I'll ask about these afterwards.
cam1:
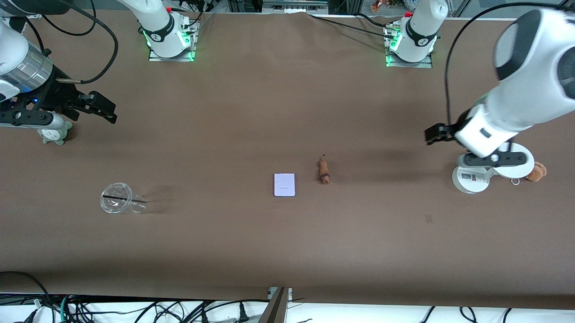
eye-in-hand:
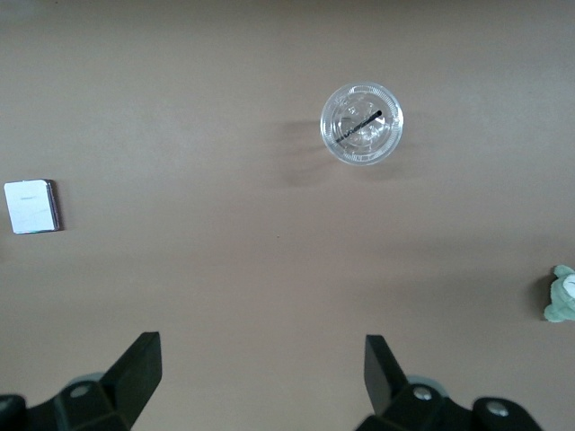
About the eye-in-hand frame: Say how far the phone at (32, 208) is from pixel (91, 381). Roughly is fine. approximately 23 inches
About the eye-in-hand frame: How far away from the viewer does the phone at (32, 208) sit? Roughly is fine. approximately 22 inches
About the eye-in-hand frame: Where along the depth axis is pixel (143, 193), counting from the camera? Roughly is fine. approximately 23 inches
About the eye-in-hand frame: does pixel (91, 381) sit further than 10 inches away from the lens no
